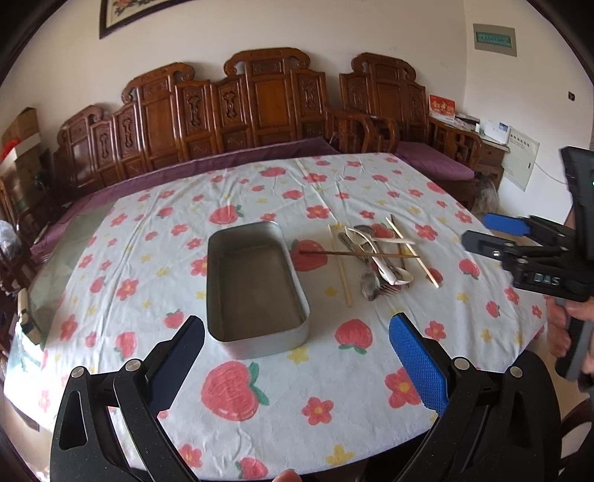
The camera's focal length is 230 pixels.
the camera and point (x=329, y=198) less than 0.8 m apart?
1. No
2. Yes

2.

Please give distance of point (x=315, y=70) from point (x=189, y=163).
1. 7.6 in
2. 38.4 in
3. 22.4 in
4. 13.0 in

2.

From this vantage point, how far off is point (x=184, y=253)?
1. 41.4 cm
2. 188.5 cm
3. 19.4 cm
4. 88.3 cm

1.

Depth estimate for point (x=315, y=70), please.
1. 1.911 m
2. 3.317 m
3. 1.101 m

3.

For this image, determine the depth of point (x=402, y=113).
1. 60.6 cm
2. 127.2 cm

2.

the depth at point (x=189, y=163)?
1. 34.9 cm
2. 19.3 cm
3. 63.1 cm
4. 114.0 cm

4.

